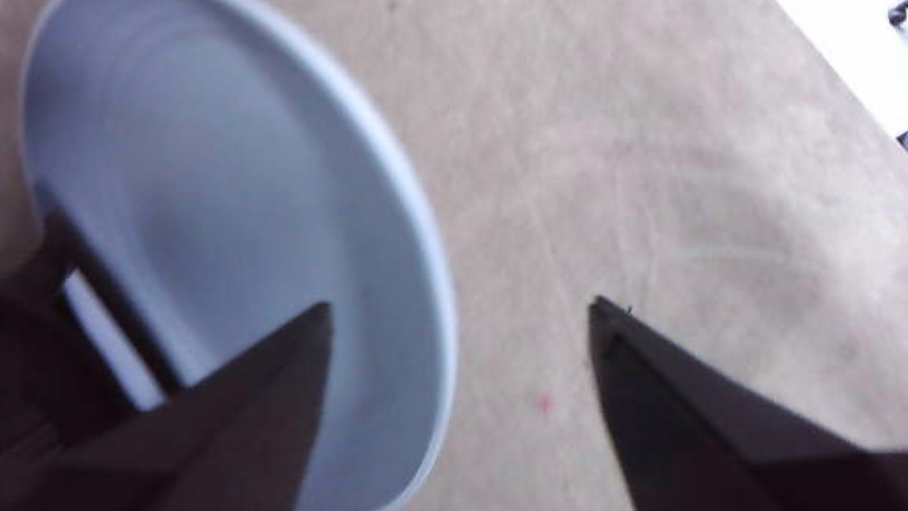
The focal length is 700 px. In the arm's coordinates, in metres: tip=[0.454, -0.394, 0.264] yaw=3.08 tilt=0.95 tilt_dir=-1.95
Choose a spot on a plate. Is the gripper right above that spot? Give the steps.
Plate: at (219, 197)
Where the gripper would land: (247, 498)
Gap right in the picture ≈ -0.039 m
Gap up in the picture ≈ 0.087 m
Picture right, in the arm's axes = (cos(yaw), sin(yaw)) = (cos(3.08), sin(3.08)) = (-0.998, 0.062)
Picture up, in the arm's axes = (-sin(yaw), cos(yaw)) = (-0.062, -0.998)
Move = gap right * picture right + gap up * picture up = -0.039 * (-0.998, 0.062) + 0.087 * (-0.062, -0.998) = (0.034, -0.089) m
New position = tip + move = (0.454, -0.394) + (0.034, -0.089) = (0.488, -0.483) m
Length of the move = sqrt(0.034^2 + (-0.089)^2) = 0.095 m
Lined up (within 0.02 m)? 0.095 >= 0.02, so no
